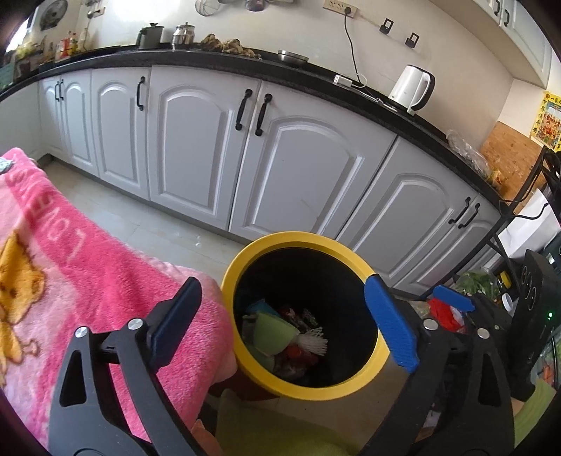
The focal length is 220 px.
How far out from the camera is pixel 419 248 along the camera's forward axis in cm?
71.1

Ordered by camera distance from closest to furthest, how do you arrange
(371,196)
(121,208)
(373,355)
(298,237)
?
(373,355) → (298,237) → (371,196) → (121,208)

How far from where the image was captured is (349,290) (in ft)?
1.240

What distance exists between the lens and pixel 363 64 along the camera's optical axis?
774 mm

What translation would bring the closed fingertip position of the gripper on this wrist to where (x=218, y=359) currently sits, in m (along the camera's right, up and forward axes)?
(-0.057, -0.090, 0.033)

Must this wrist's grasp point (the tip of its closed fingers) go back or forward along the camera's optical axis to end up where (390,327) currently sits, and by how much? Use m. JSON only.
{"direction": "back", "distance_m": 0.046}

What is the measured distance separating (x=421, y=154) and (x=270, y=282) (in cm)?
53.4

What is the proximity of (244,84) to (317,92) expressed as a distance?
0.196 metres

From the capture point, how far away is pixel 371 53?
724mm

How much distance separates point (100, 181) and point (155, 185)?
1.618 feet

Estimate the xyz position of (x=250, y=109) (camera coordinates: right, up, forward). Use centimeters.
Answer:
(-8.2, 31.3, 53.4)

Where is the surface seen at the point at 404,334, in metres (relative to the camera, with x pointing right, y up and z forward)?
(0.053, -0.047, 0.072)

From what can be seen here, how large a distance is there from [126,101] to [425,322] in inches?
36.78

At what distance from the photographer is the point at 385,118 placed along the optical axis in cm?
45.6

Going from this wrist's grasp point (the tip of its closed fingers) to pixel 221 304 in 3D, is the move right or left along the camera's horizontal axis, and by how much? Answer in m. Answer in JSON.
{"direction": "left", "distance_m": 0.062}

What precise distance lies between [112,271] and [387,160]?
648 millimetres

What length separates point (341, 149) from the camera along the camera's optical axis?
1.832ft

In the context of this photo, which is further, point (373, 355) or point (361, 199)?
point (361, 199)

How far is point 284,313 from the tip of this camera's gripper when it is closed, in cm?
36.4

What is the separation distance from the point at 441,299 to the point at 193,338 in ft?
0.877

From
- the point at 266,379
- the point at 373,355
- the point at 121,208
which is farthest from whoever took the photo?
the point at 121,208

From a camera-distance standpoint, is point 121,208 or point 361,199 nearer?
point 361,199

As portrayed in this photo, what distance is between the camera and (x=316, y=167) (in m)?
0.609

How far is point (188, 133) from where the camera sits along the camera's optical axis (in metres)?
0.612

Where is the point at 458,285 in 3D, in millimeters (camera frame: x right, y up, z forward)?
(692, -240, 601)

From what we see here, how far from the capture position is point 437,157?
479mm

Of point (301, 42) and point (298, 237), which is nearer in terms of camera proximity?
point (298, 237)
